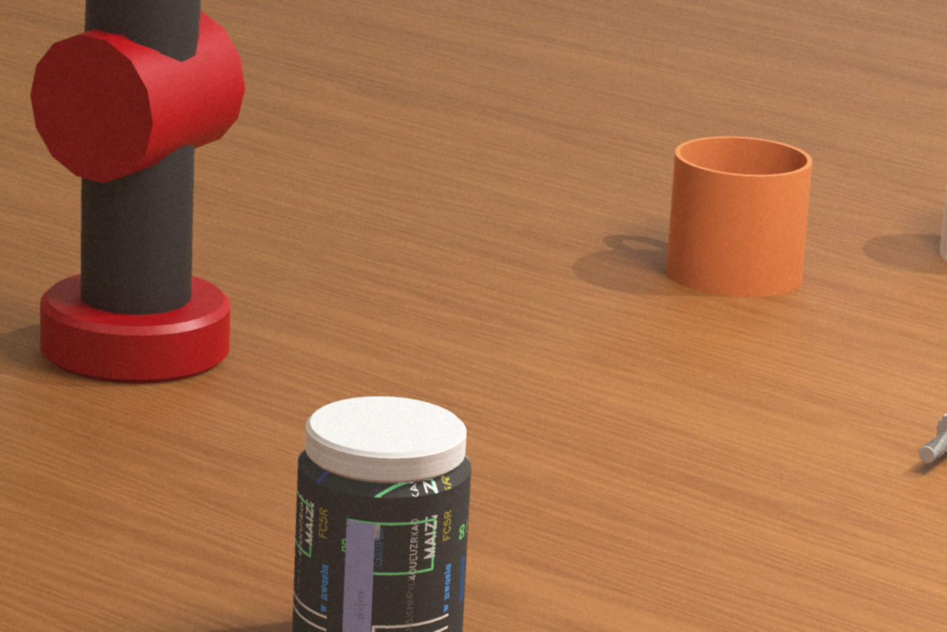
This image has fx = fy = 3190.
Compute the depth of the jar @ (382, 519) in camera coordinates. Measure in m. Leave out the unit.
1.45

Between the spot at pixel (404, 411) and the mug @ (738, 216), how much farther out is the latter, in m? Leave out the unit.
0.52

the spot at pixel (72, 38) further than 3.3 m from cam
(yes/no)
no

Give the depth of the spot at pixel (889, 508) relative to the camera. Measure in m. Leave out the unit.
1.71

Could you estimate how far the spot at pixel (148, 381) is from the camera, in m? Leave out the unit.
1.83

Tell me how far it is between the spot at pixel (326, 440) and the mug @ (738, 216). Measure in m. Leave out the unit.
0.61

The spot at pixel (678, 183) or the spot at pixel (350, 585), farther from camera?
spot at pixel (678, 183)

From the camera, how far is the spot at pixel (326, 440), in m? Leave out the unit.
1.46

